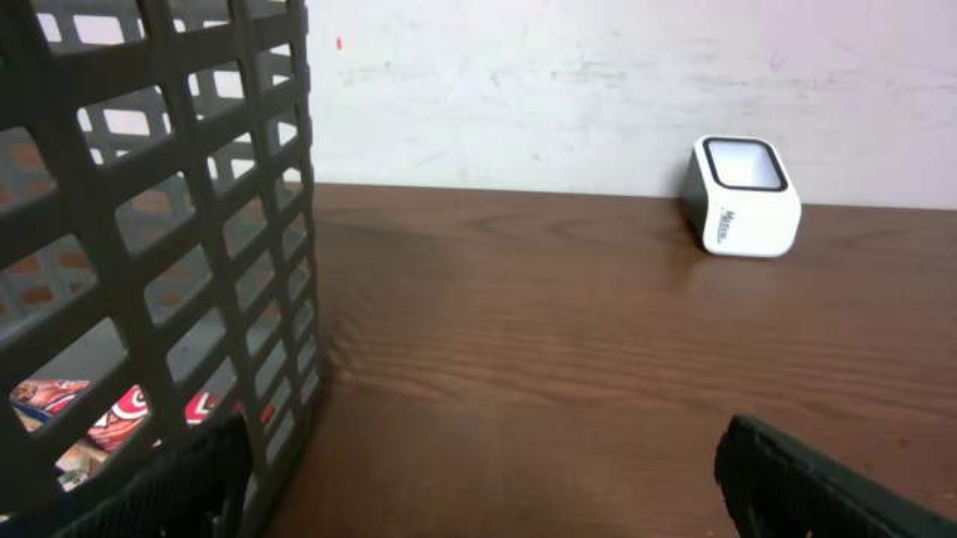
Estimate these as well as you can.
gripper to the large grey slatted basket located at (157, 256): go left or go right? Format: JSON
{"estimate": "left"}
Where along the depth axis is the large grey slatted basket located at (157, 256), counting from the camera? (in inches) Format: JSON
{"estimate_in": 4.9}
